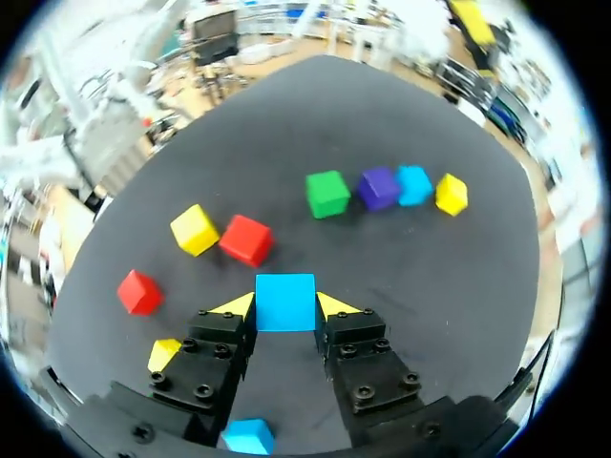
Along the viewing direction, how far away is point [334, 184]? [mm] 176 millimeters
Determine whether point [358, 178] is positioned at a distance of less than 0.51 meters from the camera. yes
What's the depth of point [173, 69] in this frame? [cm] 211.8 centimeters
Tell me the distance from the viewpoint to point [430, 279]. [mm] 161 millimeters
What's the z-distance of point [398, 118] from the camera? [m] 0.270 meters
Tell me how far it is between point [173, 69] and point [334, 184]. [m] 3.683 meters
